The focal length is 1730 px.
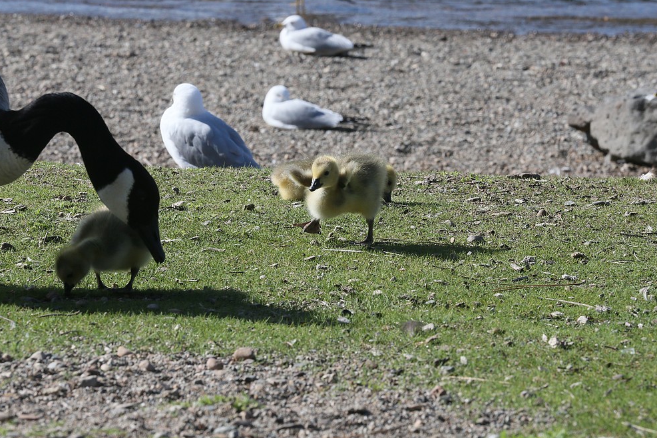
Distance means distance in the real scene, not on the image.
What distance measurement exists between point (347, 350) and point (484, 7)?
47092 mm

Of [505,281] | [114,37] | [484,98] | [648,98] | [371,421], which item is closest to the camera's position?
[371,421]

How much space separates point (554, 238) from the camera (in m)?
15.0

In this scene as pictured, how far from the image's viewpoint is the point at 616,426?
8.45 metres

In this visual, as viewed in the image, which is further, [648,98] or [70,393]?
[648,98]

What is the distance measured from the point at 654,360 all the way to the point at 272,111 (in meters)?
19.9

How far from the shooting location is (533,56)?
40.3m

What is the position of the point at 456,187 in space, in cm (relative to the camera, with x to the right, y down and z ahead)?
(136, -33, 1820)

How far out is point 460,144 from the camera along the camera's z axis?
28.7 metres

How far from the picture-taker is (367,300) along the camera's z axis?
12.0 m

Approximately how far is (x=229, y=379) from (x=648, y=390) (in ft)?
7.50

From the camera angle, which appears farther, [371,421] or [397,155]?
[397,155]

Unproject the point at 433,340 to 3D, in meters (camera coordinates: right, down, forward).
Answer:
(0.65, 0.75, 10.63)

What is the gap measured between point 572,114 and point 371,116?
3.88 m

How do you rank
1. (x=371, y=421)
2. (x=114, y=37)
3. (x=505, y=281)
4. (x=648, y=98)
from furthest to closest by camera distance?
(x=114, y=37) > (x=648, y=98) > (x=505, y=281) > (x=371, y=421)

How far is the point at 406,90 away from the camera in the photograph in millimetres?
34555

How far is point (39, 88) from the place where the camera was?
33.6 meters

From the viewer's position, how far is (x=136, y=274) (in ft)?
40.0

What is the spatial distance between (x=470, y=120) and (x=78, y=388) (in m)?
22.5

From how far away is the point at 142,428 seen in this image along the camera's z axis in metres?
8.23

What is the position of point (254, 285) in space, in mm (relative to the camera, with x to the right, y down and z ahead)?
(-536, 485, 12511)

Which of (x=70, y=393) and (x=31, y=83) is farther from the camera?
(x=31, y=83)

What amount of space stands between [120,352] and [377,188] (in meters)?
4.65
